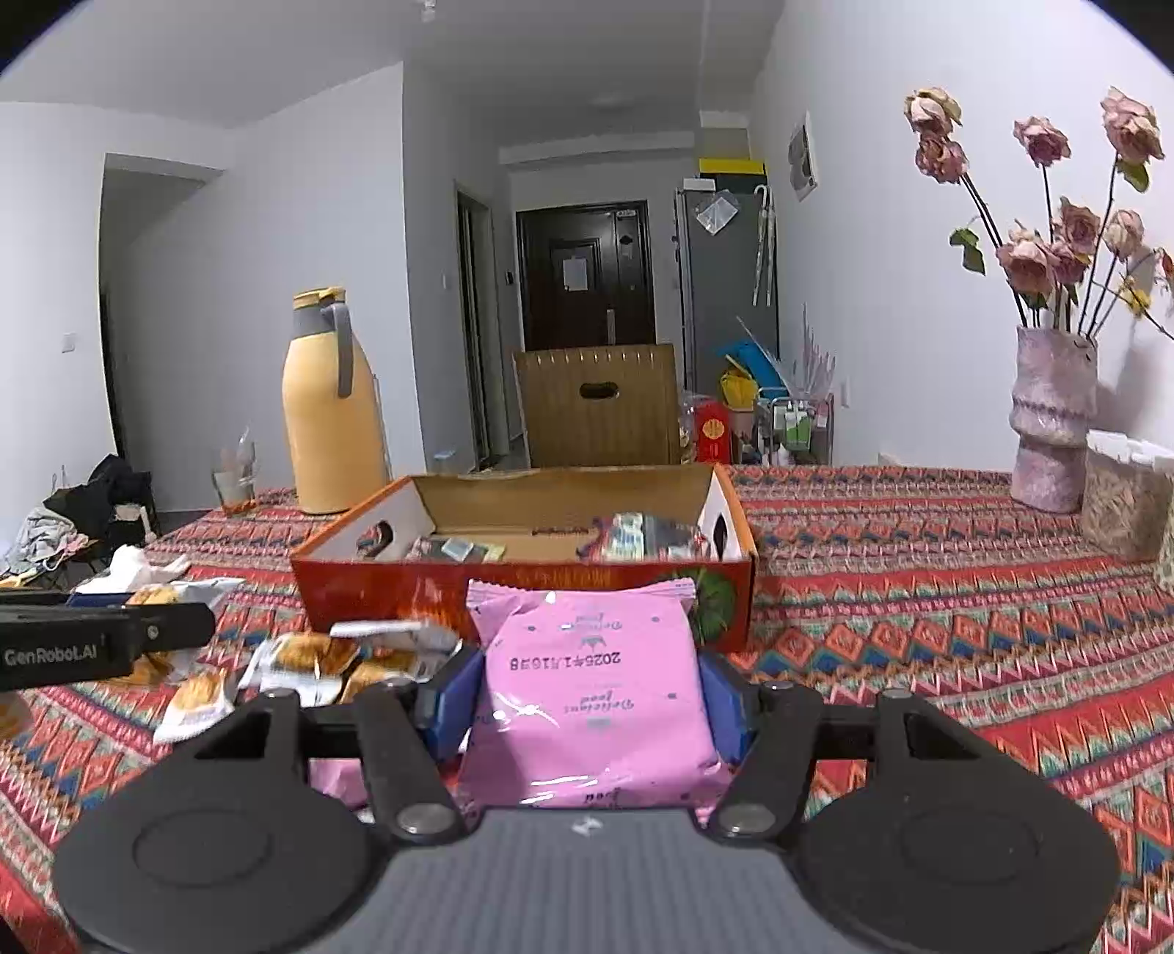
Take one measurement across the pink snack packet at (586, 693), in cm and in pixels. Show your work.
Actual size: about 5.0 cm
Edge pixels: (480, 693), (701, 695)
Size in the image = sqrt((701 - 480)^2 + (695 - 693)^2) = 221 px
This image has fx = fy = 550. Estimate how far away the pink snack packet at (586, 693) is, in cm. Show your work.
Distance from the camera = focal length * actual size / size in the image = 550 * 5.0 / 221 = 12.4 cm
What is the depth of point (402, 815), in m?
0.056
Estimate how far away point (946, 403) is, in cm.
104.9
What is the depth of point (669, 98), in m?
2.899
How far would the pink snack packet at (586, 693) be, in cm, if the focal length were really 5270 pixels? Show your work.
Distance from the camera = focal length * actual size / size in the image = 5270 * 5.0 / 221 = 119.2 cm
